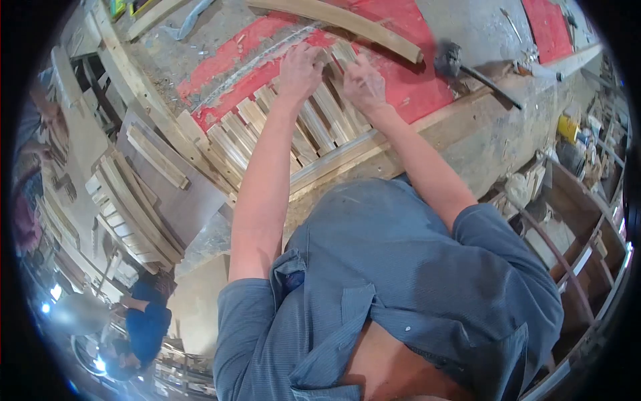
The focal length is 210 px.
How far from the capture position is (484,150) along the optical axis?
1.388 meters

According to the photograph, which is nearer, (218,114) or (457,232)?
(457,232)

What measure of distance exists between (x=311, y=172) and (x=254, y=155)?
22.4 cm

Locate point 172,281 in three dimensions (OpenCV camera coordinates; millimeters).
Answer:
(-849, 472, 819)

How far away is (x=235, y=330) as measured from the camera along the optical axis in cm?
19.3

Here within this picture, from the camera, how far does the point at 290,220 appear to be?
577 mm

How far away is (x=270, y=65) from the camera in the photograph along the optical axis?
1.248ft

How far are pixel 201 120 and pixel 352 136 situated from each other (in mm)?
388

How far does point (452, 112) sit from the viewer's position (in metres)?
0.440

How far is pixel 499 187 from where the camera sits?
1804mm

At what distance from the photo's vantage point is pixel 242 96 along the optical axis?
41.0 cm

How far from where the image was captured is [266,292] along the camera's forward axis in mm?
234

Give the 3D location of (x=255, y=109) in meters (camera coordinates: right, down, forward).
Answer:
(-0.164, -0.197, 0.425)

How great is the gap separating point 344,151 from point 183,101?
1.451 ft

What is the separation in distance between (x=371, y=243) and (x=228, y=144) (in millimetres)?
413

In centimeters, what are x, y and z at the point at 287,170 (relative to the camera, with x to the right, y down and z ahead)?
(-6.5, -4.2, 33.7)

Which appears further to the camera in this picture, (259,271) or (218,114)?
(218,114)

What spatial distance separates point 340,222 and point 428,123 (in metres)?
0.371

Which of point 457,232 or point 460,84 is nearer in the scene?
point 457,232

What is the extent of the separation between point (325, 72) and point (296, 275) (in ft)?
1.330

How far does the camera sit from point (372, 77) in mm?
341
